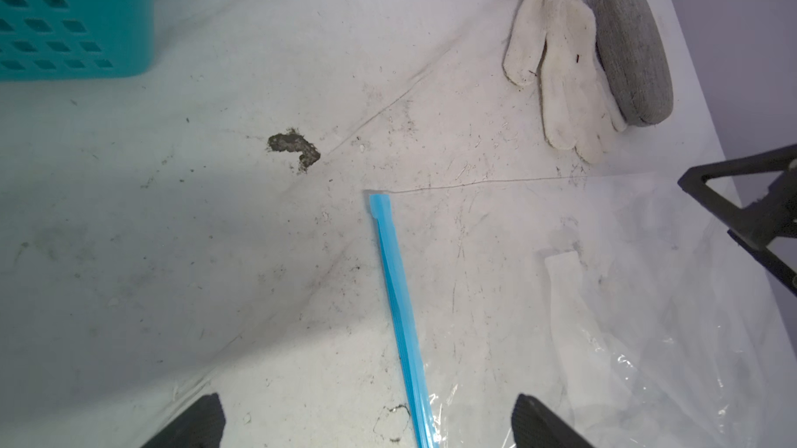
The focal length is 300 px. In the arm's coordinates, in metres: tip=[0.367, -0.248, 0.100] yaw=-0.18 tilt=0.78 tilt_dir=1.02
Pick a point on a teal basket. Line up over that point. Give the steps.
Teal basket: at (29, 32)
Going straight down, the gripper lands at: (318, 377)
Offset right in the picture: about -0.126 m
Offset up in the picture: about 0.128 m
Picture right, in the arm's axes = (cos(yaw), sin(yaw)) = (cos(-0.18), sin(-0.18)) = (0.984, -0.179)
Picture up, in the arm's axes = (-sin(yaw), cos(yaw)) = (0.179, 0.984)
Move = offset right * picture right + offset up * picture up = -0.126 * (0.984, -0.179) + 0.128 * (0.179, 0.984) = (-0.101, 0.149) m
New position = tip + move = (0.367, -0.248) + (-0.101, 0.149) = (0.266, -0.099) m
Length of the move = sqrt((-0.101)^2 + 0.149^2) = 0.180 m
Lined up before the move (within 0.02 m)? 0.180 >= 0.02, so no
